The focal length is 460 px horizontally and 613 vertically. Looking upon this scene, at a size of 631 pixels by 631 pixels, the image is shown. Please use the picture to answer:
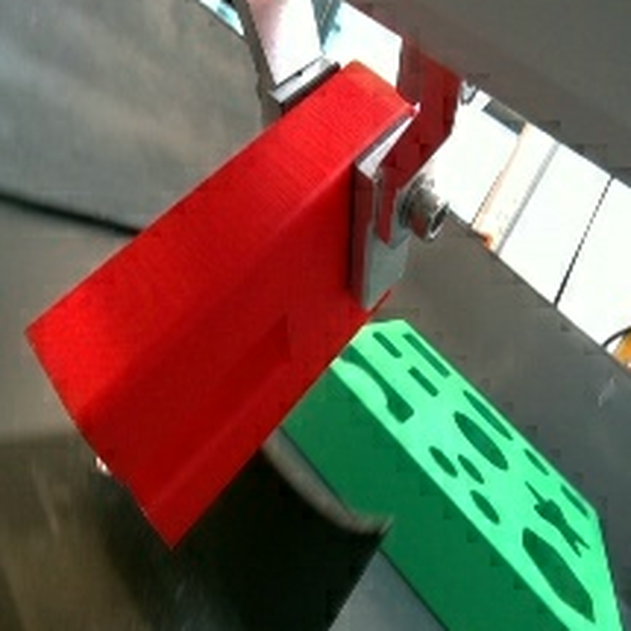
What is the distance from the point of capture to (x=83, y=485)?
0.18 meters

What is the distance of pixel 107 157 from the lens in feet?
1.20

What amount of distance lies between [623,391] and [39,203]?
1.840 feet

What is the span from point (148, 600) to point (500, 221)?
594mm

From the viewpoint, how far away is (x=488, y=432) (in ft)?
1.29

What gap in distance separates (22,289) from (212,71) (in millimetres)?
300

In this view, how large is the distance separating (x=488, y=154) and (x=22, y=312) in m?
2.50

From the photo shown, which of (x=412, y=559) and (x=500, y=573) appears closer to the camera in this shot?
(x=500, y=573)

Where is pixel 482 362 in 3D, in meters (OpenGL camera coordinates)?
(0.202, -0.043, -0.549)

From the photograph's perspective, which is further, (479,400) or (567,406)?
(567,406)

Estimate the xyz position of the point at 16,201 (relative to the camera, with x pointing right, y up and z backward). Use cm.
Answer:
(-20.2, 5.8, -30.9)

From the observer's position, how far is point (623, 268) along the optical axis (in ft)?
6.20

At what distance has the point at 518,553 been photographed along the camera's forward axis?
0.850ft

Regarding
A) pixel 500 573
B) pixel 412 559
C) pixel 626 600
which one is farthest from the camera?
pixel 626 600

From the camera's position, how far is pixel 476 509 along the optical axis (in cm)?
26.8

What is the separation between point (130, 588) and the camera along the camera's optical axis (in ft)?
0.53

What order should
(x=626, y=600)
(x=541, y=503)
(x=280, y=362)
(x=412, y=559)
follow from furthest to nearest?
1. (x=626, y=600)
2. (x=541, y=503)
3. (x=412, y=559)
4. (x=280, y=362)

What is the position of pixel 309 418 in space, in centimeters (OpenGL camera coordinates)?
(-0.4, -5.1, -30.0)

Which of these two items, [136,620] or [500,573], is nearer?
[136,620]

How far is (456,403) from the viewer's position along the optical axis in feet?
1.29

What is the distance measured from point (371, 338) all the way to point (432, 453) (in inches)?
4.07

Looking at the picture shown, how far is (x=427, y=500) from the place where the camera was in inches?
10.46

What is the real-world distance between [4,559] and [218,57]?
44.5cm
